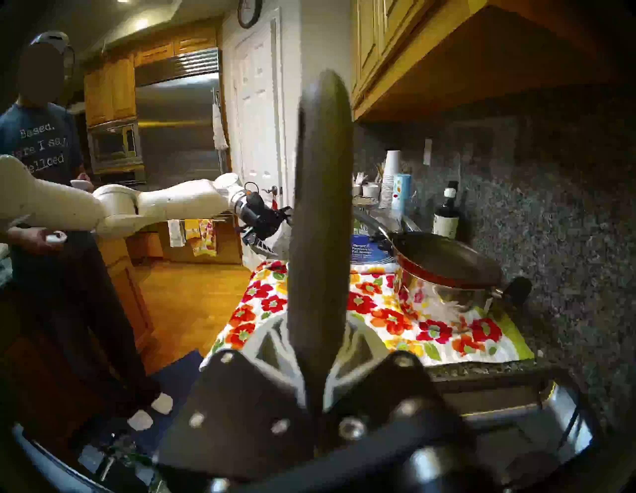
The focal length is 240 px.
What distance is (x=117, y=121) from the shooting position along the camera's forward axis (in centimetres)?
211.9

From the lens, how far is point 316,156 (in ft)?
0.256

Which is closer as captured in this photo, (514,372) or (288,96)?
(514,372)

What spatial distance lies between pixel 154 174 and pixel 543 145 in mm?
2841

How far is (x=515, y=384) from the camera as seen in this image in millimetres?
280

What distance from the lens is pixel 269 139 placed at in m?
1.662

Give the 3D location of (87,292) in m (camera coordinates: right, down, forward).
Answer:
(-0.905, 0.191, 0.821)

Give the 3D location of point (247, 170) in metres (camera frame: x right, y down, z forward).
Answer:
(-0.569, -0.631, 2.030)

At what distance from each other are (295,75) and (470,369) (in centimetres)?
160.7

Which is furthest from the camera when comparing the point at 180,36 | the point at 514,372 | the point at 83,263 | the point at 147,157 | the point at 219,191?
the point at 147,157

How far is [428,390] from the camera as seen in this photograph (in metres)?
0.064

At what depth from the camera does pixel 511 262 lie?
506 millimetres

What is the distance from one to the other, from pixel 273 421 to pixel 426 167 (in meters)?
1.157

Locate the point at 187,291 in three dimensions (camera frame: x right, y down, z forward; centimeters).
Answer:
(-116.5, 43.8, 215.1)

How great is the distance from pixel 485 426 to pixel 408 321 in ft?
0.738

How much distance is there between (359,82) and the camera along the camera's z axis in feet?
3.018

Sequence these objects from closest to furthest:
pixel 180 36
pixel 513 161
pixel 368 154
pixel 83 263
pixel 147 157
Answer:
pixel 513 161 → pixel 83 263 → pixel 368 154 → pixel 180 36 → pixel 147 157

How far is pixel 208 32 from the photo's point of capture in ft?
5.938

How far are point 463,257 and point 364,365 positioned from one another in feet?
1.652

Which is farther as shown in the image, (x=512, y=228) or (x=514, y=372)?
(x=512, y=228)

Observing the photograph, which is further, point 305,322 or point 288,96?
point 288,96

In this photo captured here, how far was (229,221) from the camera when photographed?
2.400 m

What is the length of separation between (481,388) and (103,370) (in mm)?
1421
